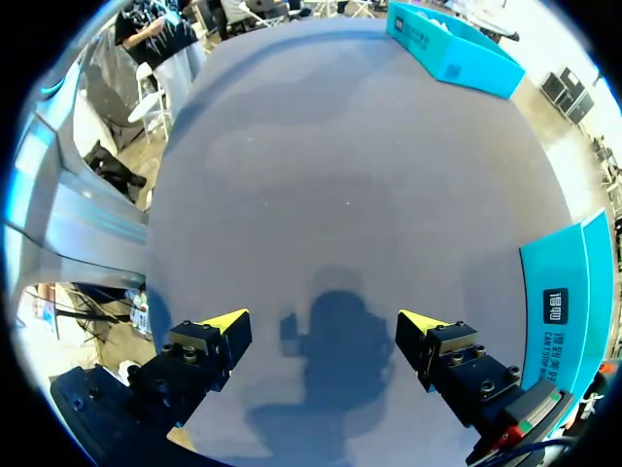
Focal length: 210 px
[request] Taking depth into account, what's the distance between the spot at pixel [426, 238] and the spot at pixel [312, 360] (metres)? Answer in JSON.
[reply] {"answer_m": 0.211}
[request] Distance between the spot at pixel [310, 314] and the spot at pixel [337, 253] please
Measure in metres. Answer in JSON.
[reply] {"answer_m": 0.081}
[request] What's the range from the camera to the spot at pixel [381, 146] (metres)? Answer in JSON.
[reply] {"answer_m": 0.280}
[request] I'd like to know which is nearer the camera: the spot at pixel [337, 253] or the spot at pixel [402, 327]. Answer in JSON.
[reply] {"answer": "spot at pixel [402, 327]"}
